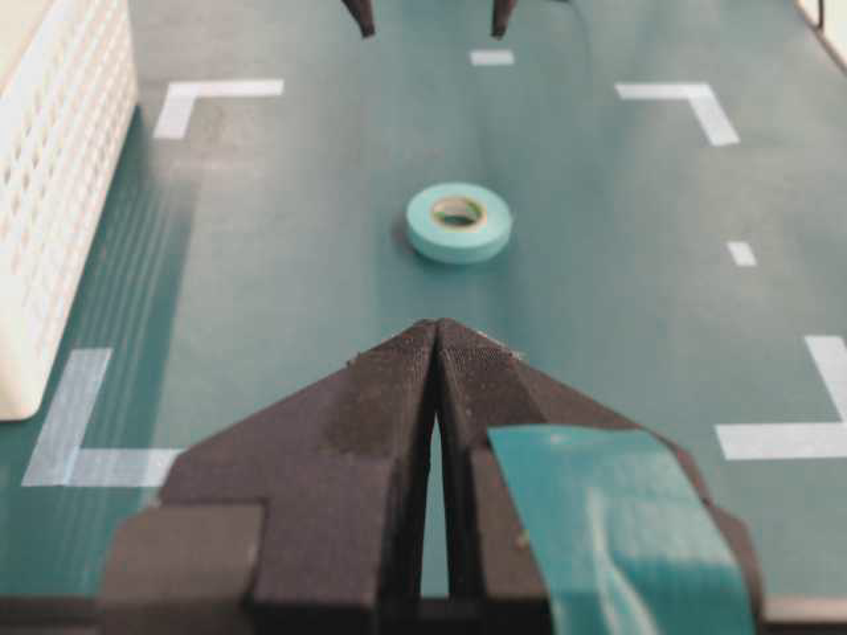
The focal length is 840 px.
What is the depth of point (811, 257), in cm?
43.3
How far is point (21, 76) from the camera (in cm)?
31.3
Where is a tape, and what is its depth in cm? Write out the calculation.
Position in the image: (457, 221)
Endpoints: (406, 223), (512, 223)
Span in the image = 512 - 406 = 106 px
Real span ≈ 5.4 cm
Depth = focal length · real span / span in the image = 840 · 5.4 / 106 = 42.8 cm
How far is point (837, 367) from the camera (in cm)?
37.8
